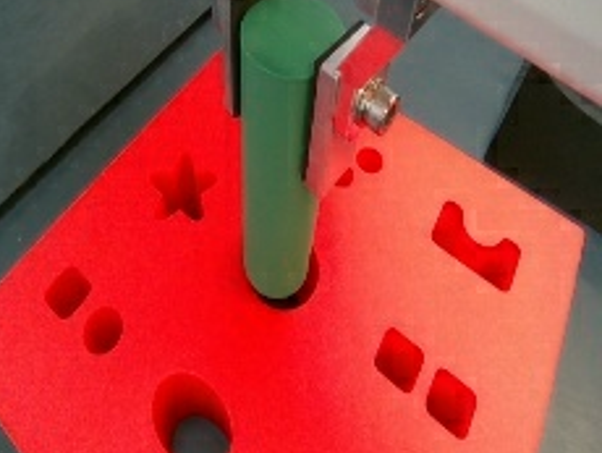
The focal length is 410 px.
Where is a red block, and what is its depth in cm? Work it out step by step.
Location: (404, 399)
Endpoints: (14, 268), (549, 390)
Apparent span = √((549 - 14)² + (390 - 268)²) = 549 px
True span ≈ 25.2 cm
Depth = focal length · true span / apparent span = 410 · 25.2 / 549 = 18.8 cm
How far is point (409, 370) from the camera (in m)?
0.193
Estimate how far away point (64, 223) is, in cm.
21.3
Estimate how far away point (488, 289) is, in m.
0.200
